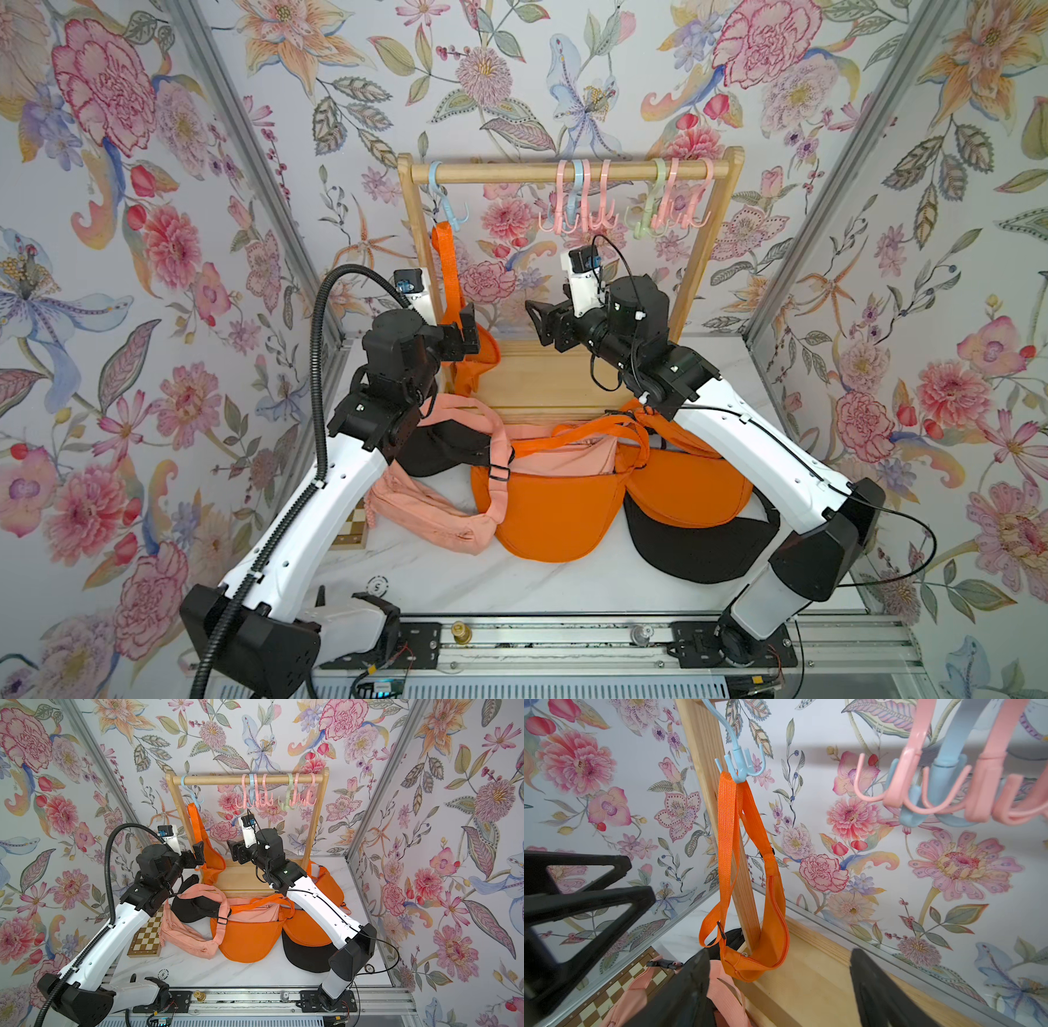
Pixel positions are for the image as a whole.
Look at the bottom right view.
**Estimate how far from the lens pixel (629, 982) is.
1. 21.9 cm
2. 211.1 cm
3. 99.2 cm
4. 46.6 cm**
4. 46.6 cm

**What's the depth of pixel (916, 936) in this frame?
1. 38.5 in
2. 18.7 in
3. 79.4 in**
2. 18.7 in

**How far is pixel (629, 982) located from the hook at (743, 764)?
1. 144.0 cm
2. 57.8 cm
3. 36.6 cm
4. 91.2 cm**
2. 57.8 cm

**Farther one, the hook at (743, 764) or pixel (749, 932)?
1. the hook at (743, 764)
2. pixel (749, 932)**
2. pixel (749, 932)

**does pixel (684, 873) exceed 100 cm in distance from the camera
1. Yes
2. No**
2. No

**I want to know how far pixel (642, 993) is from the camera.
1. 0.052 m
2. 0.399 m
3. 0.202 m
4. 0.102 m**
2. 0.399 m

